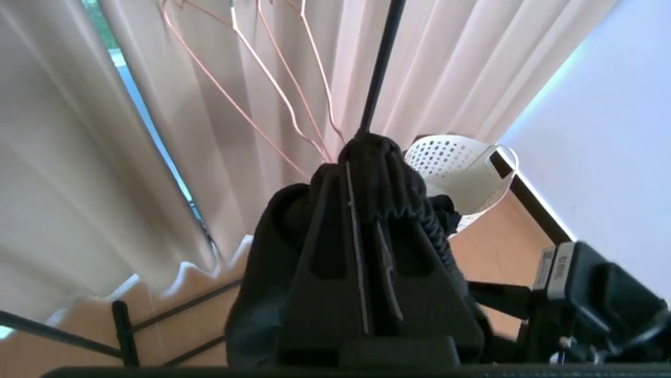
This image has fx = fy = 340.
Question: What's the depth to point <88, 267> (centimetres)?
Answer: About 101.9 centimetres

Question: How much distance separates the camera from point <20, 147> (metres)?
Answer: About 0.582 metres

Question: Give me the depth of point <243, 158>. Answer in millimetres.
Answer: About 917 millimetres

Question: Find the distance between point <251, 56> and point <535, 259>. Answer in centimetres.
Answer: About 146.0 centimetres

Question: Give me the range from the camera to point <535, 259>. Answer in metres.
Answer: About 1.502 metres

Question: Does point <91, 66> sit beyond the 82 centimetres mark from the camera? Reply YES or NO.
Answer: NO

